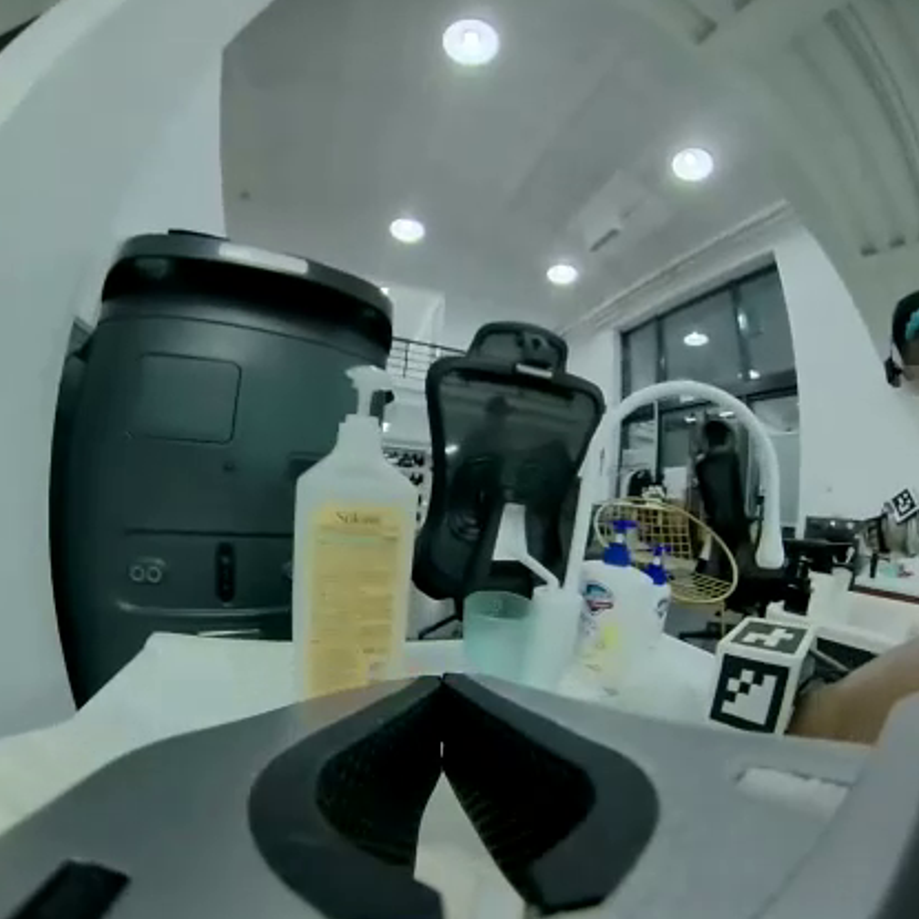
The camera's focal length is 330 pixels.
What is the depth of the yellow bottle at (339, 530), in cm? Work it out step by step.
Real span ≈ 9.2 cm
Edge pixels: (296, 529), (415, 534)
Apparent span = √((415 - 296)² + (534 - 529)²) = 119 px
Distance from the camera = focal length × real span / apparent span = 330 × 9.2 / 119 = 25.5 cm
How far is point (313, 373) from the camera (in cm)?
49.1
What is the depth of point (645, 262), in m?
4.14
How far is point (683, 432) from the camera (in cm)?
458.0
